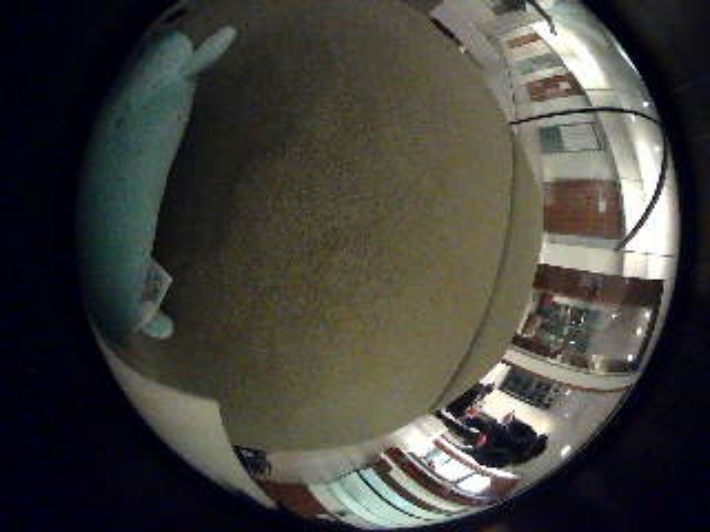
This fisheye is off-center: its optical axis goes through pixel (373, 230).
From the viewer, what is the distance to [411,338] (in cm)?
14.9

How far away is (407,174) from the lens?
132 millimetres

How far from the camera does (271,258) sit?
0.082m

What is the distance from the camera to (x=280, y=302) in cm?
8.5

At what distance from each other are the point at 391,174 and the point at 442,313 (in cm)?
16.1

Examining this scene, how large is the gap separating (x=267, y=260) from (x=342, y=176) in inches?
2.67

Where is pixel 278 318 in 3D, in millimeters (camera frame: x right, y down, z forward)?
(-59, 55, 84)

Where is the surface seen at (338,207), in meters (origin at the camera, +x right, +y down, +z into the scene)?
(-0.024, -0.012, 0.104)

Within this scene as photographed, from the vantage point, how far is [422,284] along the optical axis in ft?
0.488

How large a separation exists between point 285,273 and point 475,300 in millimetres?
249

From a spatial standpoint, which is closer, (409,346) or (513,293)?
(409,346)

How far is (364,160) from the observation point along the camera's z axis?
0.368 feet

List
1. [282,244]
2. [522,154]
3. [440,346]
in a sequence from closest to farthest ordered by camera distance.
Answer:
[282,244], [440,346], [522,154]

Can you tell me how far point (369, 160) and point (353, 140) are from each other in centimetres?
1.8

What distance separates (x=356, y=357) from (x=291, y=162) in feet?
0.503

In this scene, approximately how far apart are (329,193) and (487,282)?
264mm

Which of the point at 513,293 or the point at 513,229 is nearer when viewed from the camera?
the point at 513,229

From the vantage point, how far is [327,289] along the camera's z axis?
103mm

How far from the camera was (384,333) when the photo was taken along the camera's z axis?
131 millimetres

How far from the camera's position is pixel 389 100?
119mm

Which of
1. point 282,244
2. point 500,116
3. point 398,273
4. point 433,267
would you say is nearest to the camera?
point 282,244

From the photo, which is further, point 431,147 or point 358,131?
point 431,147

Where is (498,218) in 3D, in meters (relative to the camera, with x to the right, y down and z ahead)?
(0.194, -0.013, 0.231)
